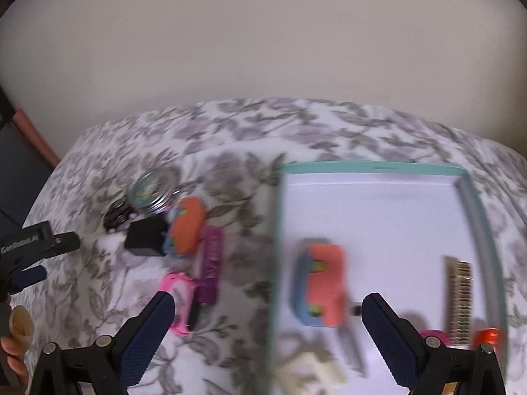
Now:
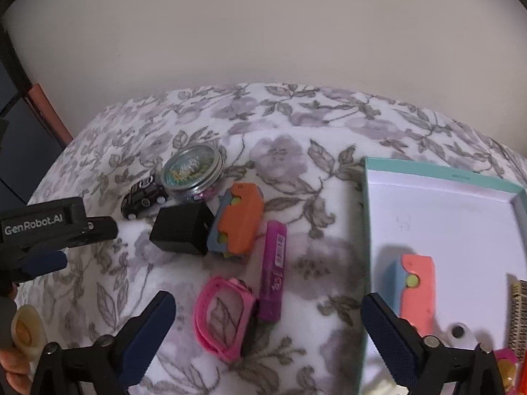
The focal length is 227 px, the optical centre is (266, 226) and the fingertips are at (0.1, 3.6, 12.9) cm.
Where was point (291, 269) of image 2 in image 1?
[226, 262]
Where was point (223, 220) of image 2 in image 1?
[174, 229]
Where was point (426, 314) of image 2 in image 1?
[332, 295]
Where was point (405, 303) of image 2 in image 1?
[310, 285]
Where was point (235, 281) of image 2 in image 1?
[183, 275]
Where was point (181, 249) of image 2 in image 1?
[148, 253]
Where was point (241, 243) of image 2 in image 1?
[185, 246]
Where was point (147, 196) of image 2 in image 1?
[122, 213]
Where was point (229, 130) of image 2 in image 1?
[185, 150]
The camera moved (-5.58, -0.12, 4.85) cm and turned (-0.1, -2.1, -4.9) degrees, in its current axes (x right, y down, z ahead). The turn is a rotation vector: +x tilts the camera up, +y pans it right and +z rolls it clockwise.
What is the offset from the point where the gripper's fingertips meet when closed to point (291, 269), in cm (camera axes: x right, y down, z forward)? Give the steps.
Same point in image 1: (226, 262)
Lens distortion: small
Without the rotation = (226, 262) rotated by (0.1, 2.1, 4.9) degrees = (232, 258)
Disparity in x = 232 - 291 = -59 px
Pixels from centre = 232 - 266 = -34 px
Depth = (focal length * move right - pixels from centre * move ahead) / disparity = (227 * (-5.58) - (-34) * 4.85) / (-59) = (-1266.66 - (-164.9)) / (-59) = -1101.76 / (-59) = 18.7 cm
Right of the camera = (x - centre x) * depth / focal length = (291 - 266) * 18.7 / 227 = 2.1 cm
Down from the camera = (y - centre y) * depth / focal length = (269 - 226) * 18.7 / 227 = 3.5 cm
From the fingertips = (right, down, depth) - fingertips = (2.1, 3.5, 18.7) - (0.1, 3.6, 12.9) = (2.0, -0.1, 5.8) cm
Would the fingertips close on that exact spot? no
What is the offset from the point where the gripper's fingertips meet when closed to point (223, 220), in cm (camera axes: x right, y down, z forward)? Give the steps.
Same point in image 1: (174, 229)
Lens distortion: too large to triangulate
Depth by eye ~ 19.0 cm
Right of the camera = (x - centre x) * depth / focal length = (223 - 266) * 19.0 / 227 = -3.6 cm
Down from the camera = (y - centre y) * depth / focal length = (220 - 226) * 19.0 / 227 = -0.5 cm
From the fingertips = (right, down, depth) - fingertips = (-3.6, -0.5, 19.0) - (0.1, 3.6, 12.9) = (-3.7, -4.1, 6.1) cm
Would the fingertips close on that exact spot? no
